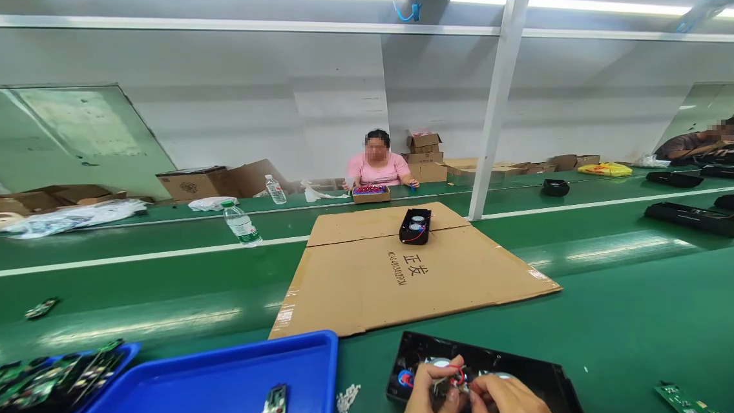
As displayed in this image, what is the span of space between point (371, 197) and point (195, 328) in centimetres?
84.8

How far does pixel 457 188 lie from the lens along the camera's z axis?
4.500ft

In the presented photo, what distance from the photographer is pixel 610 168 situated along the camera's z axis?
126.6 centimetres

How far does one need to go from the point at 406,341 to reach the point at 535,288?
0.338 meters

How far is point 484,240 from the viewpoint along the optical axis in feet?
2.047

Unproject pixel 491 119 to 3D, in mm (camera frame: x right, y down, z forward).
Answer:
(394, -365, 606)

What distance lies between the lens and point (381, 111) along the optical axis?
7.732 ft

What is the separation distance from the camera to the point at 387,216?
2.926 feet

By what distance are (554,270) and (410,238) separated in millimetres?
397

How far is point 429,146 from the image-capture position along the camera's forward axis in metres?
2.948

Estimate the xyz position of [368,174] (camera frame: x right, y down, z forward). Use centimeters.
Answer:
(1.7, -32.0, 155.8)

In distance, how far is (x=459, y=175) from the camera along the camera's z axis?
1.302 meters

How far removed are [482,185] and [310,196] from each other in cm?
96.0

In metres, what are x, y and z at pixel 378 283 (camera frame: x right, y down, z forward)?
(0.030, 0.255, 0.501)

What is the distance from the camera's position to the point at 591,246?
22.08 inches

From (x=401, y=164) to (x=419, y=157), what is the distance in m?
1.390

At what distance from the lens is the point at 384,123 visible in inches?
95.11
